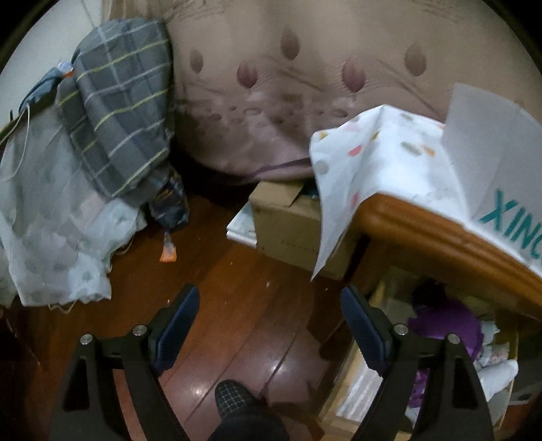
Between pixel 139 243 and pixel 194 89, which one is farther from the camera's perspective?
pixel 139 243

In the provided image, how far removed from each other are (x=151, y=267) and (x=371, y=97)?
2.926 feet

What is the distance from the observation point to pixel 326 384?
0.423 metres

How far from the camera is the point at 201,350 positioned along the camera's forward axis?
0.503 metres

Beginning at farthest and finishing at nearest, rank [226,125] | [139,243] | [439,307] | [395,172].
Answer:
1. [139,243]
2. [226,125]
3. [439,307]
4. [395,172]

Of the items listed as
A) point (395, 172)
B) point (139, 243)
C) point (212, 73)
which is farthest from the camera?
point (139, 243)

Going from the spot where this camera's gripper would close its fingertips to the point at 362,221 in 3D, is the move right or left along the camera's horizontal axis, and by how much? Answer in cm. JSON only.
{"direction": "right", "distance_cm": 7.5}

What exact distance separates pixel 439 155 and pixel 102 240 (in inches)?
39.41

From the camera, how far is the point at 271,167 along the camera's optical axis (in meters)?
0.608

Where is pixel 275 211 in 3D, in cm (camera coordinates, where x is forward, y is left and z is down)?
(53.7, -1.5, -4.9)

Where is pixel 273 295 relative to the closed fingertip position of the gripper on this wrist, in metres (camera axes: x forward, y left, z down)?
(0.487, -0.011, 0.165)

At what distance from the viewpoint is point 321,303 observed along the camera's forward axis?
58.8cm

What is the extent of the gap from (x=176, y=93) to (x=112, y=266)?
2.499 feet

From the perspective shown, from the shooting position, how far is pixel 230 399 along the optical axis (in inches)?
14.03

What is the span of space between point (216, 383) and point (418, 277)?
21.40 inches

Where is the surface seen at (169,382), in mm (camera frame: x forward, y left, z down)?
(428, 286, 430)

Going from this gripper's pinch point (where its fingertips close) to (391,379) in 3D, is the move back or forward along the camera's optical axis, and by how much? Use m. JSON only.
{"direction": "back", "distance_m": 0.086}

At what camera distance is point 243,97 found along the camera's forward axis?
506 mm

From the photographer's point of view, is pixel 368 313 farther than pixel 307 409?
No

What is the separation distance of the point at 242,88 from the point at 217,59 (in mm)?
116

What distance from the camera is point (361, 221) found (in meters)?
0.159

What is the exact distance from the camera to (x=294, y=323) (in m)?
0.553

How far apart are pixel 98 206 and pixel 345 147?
0.845 metres

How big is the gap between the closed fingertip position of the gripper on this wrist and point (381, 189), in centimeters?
11.7

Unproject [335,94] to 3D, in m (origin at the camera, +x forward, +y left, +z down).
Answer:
(0.404, -0.154, -0.320)

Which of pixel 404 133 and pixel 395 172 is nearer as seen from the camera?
pixel 395 172

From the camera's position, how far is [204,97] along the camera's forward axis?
52.4 centimetres
